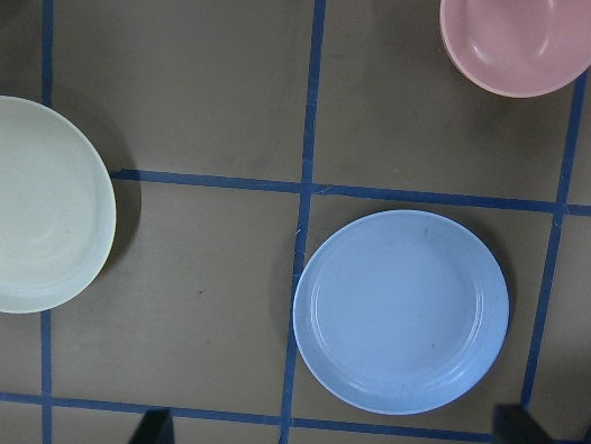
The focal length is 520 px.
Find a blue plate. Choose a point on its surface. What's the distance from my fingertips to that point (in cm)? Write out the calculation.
Where the fingertips would meet: pixel (329, 418), depth ≈ 16.0 cm
Blue plate: pixel (401, 311), depth ≈ 51.1 cm
Forward = object depth − fingertip depth = 51.1 − 16.0 = 35.1 cm
Right of the fingertips ≈ 9.6 cm
Down from the fingertips ≈ 2.2 cm
Total distance = √(forward² + right² + down²) = √(35.1² + 9.6² + 2.2²) = 36.5 cm
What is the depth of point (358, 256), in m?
0.499
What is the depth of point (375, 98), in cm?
47.8
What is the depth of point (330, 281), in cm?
50.3
